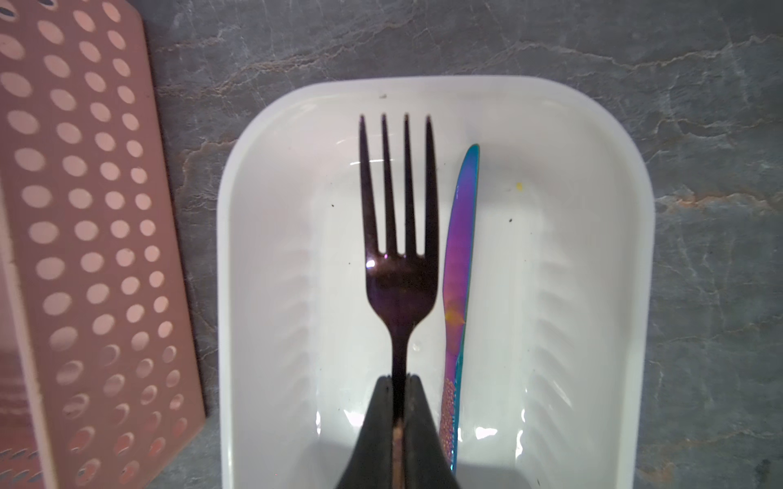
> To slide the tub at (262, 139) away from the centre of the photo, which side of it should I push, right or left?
Right.
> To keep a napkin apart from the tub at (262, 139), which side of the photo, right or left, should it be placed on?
Right.
